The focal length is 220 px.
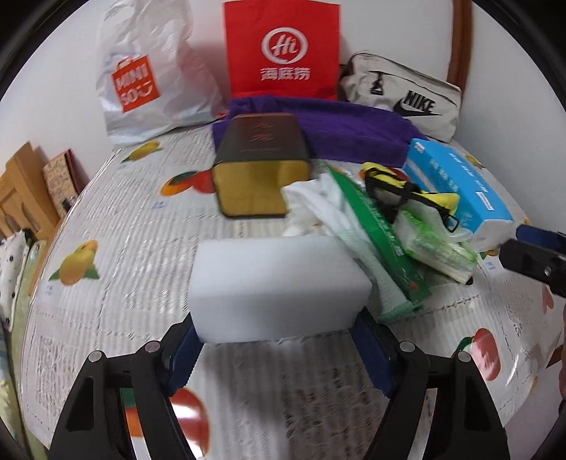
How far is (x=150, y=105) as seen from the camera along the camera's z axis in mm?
270

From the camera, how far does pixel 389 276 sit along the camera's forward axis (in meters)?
0.099

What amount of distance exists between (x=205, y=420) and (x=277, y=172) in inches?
7.14

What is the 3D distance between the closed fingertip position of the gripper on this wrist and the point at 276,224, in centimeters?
8.5

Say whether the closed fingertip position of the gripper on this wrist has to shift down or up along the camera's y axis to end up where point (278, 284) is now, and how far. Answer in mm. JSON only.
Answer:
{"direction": "up", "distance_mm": 19}

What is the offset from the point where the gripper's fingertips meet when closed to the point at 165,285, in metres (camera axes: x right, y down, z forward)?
(-0.090, -0.003, 0.022)

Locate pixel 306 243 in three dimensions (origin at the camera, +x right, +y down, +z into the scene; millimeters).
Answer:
(14, -1, 111)

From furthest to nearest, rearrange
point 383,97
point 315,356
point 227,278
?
point 383,97 > point 315,356 > point 227,278

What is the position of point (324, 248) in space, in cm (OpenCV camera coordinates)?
(2.3, 0.1, 10.9)

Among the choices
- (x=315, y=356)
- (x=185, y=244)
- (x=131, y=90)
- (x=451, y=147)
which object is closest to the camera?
(x=315, y=356)

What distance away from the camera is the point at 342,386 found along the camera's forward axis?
0.109 meters

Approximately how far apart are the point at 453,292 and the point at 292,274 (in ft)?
0.531

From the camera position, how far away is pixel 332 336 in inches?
5.16

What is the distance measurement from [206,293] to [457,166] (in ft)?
0.930

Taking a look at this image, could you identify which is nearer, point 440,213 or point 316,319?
point 316,319

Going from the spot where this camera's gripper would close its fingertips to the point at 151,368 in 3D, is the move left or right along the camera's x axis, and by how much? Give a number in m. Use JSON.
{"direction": "left", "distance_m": 0.045}

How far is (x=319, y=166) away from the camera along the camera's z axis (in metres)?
0.257

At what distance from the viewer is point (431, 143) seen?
215 mm

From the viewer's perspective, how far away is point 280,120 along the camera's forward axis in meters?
0.206

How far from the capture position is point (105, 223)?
199mm

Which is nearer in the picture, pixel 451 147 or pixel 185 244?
pixel 185 244

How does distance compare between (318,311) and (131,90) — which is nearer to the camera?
(318,311)

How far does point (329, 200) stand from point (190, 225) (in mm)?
133

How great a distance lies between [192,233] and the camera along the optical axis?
0.189 metres

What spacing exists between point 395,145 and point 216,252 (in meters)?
0.278

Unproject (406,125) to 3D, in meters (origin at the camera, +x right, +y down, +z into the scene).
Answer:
(0.254, -0.242, 0.332)

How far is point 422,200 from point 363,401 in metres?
0.146
